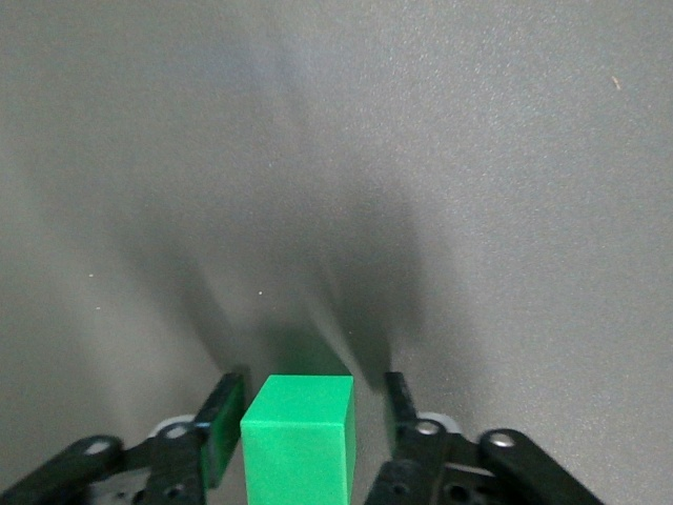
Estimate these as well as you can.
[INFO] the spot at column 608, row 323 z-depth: 145 millimeters
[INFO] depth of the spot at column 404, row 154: 144 millimeters
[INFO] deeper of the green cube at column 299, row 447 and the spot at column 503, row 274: The spot at column 503, row 274
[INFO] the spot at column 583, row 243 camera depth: 142 millimeters
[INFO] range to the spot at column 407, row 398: 135 millimeters
